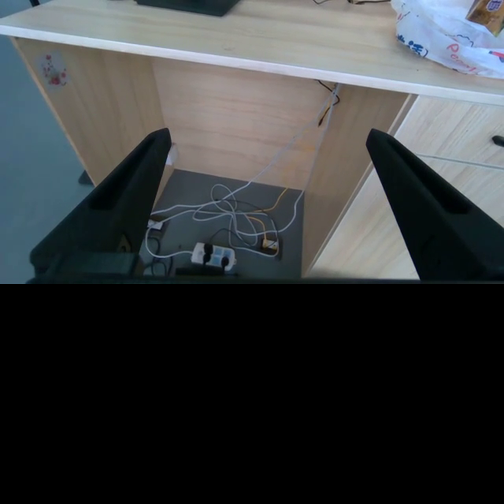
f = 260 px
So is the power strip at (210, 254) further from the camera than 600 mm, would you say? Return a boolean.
True
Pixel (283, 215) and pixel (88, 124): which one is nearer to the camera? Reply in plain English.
When pixel (283, 215) and pixel (88, 124) are compared by distance to the camera, the closer is pixel (88, 124).
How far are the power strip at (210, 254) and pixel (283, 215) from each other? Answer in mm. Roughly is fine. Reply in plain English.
The power strip at (210, 254) and pixel (283, 215) sit about 379 mm from each other.
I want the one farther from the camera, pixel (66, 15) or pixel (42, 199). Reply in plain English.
Given pixel (66, 15) and pixel (42, 199), the farther one from the lens is pixel (42, 199).
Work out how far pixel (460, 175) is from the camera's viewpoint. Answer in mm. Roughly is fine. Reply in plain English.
Pixel (460, 175) lies at roughly 523 mm from the camera.
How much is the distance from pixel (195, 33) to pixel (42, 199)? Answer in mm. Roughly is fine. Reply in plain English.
Pixel (42, 199) lies at a distance from pixel (195, 33) of about 1327 mm.
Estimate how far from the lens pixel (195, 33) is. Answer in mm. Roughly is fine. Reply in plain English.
As far as I can tell, pixel (195, 33) is 498 mm from the camera.
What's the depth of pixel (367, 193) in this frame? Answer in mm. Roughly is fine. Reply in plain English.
Seen from the camera, pixel (367, 193) lies at a depth of 603 mm.
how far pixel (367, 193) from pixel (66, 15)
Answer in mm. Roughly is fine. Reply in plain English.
A straight line from pixel (367, 193) to pixel (66, 15) would be 756 mm long.
